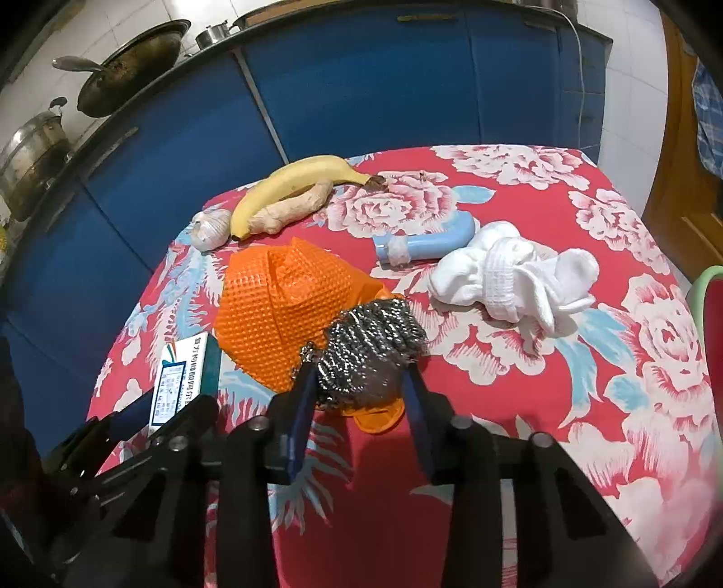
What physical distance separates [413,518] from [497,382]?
3.04 inches

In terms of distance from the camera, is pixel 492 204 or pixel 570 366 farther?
pixel 492 204

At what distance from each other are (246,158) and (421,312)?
18.13 inches

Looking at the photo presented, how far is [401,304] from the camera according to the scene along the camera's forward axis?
0.128m

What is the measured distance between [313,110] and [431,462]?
1.761 ft

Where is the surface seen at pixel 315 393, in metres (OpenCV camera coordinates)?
(-0.019, 0.040, 0.111)

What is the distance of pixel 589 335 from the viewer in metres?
0.117

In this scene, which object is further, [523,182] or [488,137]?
[488,137]

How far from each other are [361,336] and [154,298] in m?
0.279

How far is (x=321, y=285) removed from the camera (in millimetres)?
134

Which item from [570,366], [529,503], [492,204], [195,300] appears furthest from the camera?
[195,300]

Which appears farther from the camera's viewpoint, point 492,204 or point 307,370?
point 492,204

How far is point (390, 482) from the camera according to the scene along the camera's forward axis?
0.107 meters

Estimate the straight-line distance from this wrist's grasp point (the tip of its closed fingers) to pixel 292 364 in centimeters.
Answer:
3.4

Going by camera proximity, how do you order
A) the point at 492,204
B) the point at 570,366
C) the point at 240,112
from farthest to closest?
the point at 240,112 > the point at 492,204 > the point at 570,366

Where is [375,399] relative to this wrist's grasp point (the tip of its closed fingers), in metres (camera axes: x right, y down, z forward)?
(0.006, 0.009, -0.010)

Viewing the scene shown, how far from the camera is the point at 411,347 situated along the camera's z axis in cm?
11.9

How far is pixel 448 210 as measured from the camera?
210mm

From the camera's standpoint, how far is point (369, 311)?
0.128m

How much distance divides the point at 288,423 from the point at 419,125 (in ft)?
2.005

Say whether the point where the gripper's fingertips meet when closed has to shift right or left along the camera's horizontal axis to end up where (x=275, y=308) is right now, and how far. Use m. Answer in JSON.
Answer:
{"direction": "left", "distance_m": 0.039}

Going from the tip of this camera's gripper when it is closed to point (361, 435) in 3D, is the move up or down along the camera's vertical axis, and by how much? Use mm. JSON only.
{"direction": "down", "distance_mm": 30}

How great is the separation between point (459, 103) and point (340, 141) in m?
0.295

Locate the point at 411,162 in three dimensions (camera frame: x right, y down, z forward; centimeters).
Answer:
(5.7, -15.1, 27.6)

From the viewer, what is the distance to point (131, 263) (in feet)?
1.499

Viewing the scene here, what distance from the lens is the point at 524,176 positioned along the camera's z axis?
217 mm

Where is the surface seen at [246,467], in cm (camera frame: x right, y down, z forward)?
(-2.9, 4.4, 5.8)
